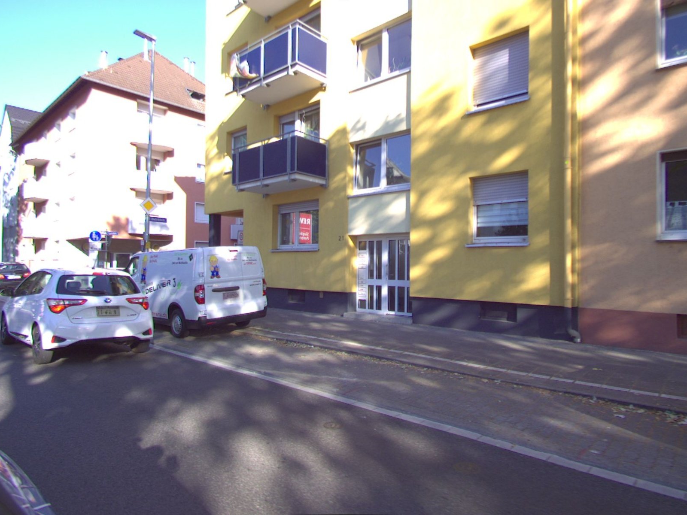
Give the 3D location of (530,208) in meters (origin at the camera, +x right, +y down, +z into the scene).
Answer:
(3.64, -0.93, 8.30)

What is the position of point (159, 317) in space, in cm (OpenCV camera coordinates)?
(-298, 95, 695)

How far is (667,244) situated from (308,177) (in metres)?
7.92

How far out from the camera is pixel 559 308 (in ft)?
26.1

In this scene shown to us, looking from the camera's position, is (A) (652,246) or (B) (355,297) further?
(B) (355,297)

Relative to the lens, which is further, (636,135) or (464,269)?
(464,269)

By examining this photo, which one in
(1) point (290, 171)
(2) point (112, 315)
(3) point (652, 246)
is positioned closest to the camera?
(2) point (112, 315)

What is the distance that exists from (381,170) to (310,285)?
393cm

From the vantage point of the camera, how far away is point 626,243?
7.32 m

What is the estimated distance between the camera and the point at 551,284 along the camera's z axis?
7981 mm

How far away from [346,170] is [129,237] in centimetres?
2016

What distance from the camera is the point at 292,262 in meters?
12.9

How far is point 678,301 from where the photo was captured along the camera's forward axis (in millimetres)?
6803

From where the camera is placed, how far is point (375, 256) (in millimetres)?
11360

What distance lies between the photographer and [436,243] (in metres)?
9.67

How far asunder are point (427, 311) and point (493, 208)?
268 cm

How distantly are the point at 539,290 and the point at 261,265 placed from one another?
5822 mm

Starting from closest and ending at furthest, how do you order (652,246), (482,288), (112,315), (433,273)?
(112,315), (652,246), (482,288), (433,273)

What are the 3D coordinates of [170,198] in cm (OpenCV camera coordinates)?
(-1150, -382, 2854)

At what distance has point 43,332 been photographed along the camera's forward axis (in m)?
6.52

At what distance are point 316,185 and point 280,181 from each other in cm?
108

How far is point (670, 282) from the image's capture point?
22.7ft
